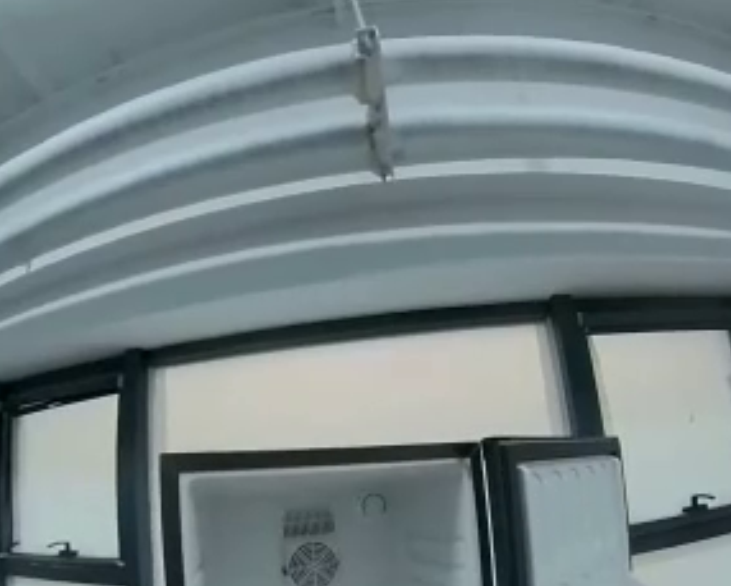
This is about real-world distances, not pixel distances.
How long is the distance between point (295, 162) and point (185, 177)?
28.9 cm

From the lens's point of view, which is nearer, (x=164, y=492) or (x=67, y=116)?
(x=164, y=492)

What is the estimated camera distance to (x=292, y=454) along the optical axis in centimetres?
40.2

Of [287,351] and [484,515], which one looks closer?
[484,515]

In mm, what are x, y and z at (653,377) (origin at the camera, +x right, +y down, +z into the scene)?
(1069, 241, 1238)

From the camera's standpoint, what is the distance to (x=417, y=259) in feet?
3.886

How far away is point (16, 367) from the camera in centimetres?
139.8

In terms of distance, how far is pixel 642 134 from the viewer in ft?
3.140

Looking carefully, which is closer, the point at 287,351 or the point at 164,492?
the point at 164,492

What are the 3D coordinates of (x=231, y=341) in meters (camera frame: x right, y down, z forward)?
(-0.505, 0.166, 1.420)

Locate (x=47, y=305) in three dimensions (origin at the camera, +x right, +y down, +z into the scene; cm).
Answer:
(-120.8, -3.6, 127.0)

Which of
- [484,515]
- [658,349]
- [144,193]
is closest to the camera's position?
[484,515]

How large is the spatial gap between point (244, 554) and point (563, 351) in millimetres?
1198

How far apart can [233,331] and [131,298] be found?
0.379m

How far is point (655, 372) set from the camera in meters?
1.247

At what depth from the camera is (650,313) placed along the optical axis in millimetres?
1312

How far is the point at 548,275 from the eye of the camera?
1236 millimetres

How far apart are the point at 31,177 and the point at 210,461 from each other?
987mm

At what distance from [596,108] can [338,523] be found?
1.144 meters

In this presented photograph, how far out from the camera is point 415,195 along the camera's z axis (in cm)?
121.4

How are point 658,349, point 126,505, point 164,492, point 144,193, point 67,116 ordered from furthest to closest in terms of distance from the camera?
point 658,349, point 126,505, point 144,193, point 67,116, point 164,492

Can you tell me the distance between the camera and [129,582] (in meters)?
1.000

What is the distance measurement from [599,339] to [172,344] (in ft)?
5.272
